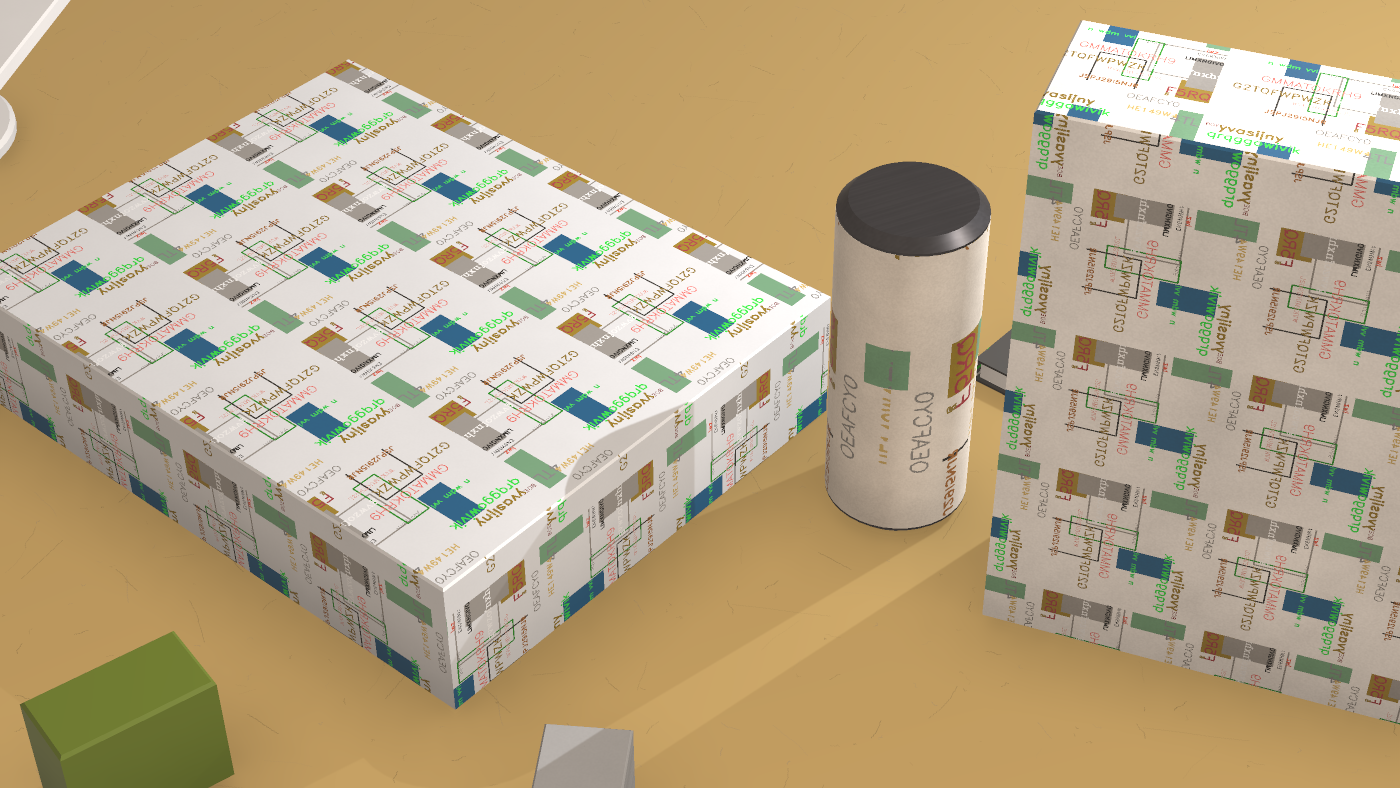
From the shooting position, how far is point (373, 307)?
0.88 m

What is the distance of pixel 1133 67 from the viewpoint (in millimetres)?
714

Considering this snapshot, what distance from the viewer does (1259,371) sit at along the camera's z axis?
0.72 meters

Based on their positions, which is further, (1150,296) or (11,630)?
(11,630)

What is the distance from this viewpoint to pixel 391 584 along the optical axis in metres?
0.78

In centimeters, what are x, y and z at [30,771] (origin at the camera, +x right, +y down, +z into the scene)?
(-22.3, 12.6, 77.8)

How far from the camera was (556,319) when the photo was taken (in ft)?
2.86

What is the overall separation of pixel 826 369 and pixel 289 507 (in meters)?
0.22

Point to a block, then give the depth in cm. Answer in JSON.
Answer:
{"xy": [132, 724], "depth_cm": 73.4}

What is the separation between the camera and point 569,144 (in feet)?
3.49

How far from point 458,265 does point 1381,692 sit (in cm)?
37.2

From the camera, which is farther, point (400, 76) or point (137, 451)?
point (400, 76)

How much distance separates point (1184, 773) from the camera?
2.545ft

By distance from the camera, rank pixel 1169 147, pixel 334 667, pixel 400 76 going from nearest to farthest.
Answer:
pixel 1169 147 → pixel 334 667 → pixel 400 76

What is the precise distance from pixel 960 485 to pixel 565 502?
0.515 ft

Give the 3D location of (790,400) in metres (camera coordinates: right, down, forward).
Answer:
(0.035, 0.002, 0.892)

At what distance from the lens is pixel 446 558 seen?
0.77 metres

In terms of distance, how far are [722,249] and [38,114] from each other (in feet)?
1.22
